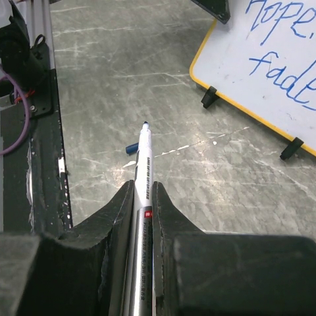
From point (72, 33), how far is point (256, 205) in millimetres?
536

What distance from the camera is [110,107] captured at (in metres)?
0.486

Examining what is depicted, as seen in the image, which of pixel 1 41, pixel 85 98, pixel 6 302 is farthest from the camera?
pixel 85 98

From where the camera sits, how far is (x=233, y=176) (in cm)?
39.4

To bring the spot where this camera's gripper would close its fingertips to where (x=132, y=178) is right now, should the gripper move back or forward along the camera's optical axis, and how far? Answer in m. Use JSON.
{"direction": "forward", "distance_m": 0.272}

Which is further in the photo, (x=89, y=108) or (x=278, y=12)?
(x=89, y=108)

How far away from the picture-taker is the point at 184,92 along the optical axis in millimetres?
470

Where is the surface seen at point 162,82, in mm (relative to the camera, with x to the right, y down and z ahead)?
(8, -142, 487)

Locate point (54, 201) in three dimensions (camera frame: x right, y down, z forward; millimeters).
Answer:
(-173, 72, 427)

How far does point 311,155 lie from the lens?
1.266 feet

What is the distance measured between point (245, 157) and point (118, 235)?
0.352m

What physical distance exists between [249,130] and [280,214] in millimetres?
138

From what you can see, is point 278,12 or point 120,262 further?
point 278,12

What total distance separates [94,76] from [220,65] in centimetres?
25.2

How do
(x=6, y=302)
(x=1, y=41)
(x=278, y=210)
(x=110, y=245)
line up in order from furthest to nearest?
1. (x=1, y=41)
2. (x=278, y=210)
3. (x=110, y=245)
4. (x=6, y=302)

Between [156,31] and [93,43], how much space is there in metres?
0.143

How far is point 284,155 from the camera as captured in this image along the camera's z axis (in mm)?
376

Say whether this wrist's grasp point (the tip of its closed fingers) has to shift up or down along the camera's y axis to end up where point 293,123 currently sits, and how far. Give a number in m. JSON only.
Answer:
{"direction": "up", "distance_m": 0.067}

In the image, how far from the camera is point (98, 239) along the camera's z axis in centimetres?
7.2

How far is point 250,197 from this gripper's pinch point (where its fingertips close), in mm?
272

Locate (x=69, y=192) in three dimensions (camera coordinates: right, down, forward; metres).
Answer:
(-0.148, 0.058, 0.431)

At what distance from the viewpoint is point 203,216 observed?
379 mm

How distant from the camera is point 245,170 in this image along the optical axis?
1.292 feet

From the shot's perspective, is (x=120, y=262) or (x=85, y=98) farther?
(x=85, y=98)

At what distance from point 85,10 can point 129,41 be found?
0.173m

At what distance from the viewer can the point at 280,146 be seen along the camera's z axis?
39.9cm

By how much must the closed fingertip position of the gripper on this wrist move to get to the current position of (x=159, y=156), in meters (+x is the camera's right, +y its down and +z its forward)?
(0.011, -0.019, 0.278)
